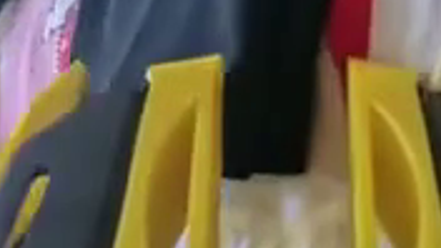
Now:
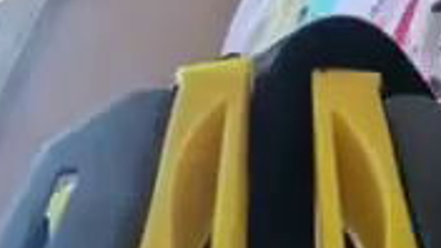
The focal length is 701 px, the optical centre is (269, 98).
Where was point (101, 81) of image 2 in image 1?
out of view
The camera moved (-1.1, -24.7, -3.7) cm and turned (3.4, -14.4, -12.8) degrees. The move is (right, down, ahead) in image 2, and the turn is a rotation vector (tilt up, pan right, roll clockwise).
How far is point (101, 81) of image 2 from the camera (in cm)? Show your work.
Same point in image 1: out of view, so can't triangulate
Estimated depth ≈ 133.9 cm
